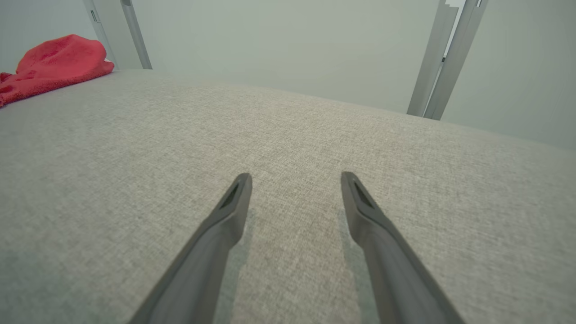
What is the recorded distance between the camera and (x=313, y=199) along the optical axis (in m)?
0.122

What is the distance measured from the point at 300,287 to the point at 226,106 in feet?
0.629

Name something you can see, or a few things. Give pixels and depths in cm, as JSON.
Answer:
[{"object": "garment", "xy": [54, 65], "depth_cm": 33.2}]

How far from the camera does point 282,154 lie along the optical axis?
157 millimetres

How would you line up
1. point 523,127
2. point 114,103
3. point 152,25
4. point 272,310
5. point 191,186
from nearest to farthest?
point 272,310 → point 191,186 → point 114,103 → point 523,127 → point 152,25

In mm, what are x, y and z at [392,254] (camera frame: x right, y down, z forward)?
(31, 27, 66)

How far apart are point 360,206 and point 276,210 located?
1.89 inches

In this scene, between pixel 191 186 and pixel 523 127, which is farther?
pixel 523 127

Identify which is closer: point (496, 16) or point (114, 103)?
point (114, 103)

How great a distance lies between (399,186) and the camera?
131mm

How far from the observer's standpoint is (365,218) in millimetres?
79

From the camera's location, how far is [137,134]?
182 mm

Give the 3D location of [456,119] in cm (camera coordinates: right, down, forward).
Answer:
(36.7, -9.5, 47.7)

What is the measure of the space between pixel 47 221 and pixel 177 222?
7.5cm

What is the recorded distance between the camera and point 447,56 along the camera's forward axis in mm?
425

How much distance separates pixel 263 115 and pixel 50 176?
16.3 cm

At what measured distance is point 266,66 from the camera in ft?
2.073

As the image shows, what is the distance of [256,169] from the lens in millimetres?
144
